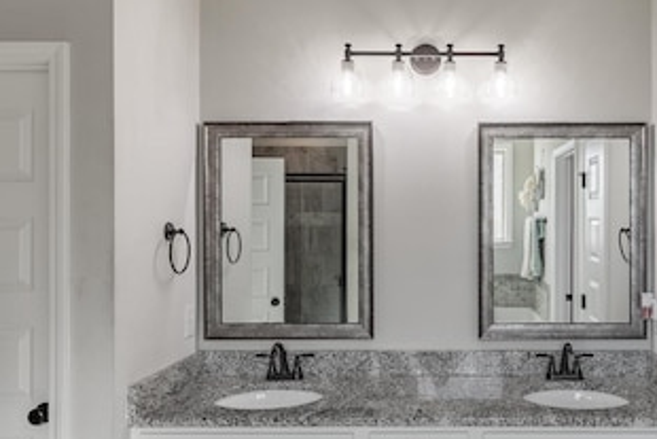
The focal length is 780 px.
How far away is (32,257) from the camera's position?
8.29 feet

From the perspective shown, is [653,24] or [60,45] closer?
[60,45]

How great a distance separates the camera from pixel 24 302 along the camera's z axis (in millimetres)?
2522

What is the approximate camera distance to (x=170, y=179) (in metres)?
2.98

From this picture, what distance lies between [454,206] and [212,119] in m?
1.04

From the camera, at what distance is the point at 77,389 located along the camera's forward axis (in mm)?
2451

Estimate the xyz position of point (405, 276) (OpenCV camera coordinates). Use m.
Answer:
(0.32, 0.24, 3.16)

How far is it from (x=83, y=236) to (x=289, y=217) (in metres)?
0.95

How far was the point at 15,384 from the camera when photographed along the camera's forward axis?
2515 millimetres

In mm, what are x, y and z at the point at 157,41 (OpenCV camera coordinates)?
(-587, -618, 2851)

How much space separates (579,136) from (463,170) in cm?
49

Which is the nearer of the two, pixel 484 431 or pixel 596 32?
pixel 484 431

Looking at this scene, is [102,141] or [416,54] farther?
[416,54]

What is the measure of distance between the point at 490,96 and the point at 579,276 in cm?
81

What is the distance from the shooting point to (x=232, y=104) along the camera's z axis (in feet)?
10.7

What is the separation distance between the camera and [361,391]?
299 cm

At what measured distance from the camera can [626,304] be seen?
3.03 meters

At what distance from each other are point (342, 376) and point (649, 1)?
195 centimetres

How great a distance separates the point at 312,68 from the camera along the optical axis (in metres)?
3.21

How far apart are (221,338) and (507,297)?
1169mm

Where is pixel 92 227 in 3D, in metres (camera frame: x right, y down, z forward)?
(-0.71, 0.03, 2.46)
